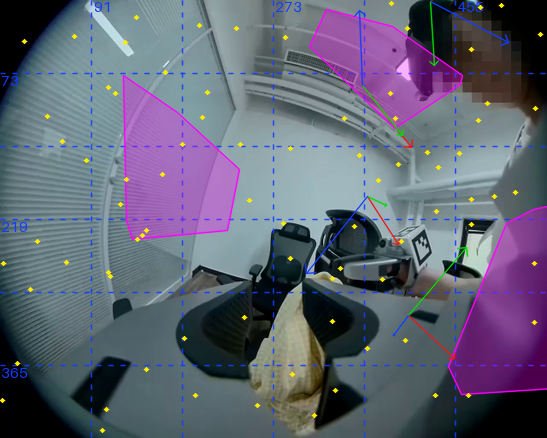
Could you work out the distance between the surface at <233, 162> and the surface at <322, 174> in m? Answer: Roughly 1.27 m in a straight line.
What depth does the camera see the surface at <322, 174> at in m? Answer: Roughly 1.77 m from the viewpoint.
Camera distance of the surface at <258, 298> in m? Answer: That's 0.95 m.
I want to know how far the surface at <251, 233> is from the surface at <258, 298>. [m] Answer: About 0.88 m.
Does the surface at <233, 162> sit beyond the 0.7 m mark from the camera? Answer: Yes.
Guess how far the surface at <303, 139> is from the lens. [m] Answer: I'd estimate 1.76 m.
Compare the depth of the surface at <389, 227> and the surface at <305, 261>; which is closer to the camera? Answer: I'd say the surface at <305, 261>.
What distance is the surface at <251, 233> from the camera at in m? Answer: The camera is 1.69 m from the surface at <251, 233>.
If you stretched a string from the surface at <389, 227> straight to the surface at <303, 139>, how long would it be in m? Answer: About 2.08 m.
